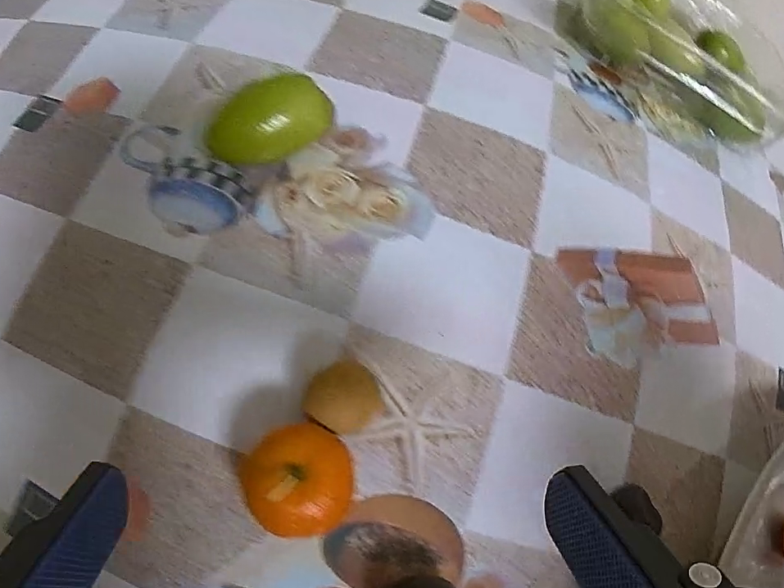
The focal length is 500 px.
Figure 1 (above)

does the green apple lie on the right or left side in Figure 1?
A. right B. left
B. left

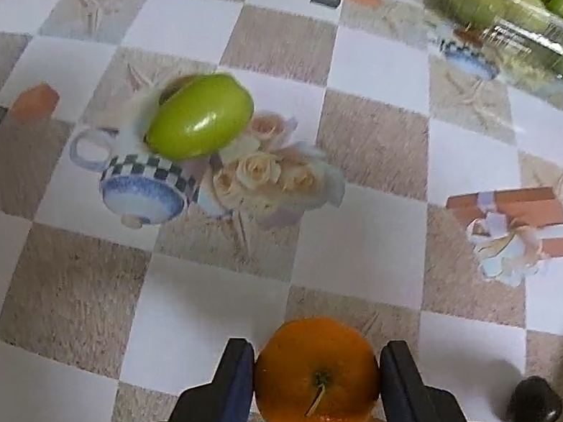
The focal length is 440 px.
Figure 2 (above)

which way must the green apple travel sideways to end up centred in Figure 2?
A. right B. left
B. left

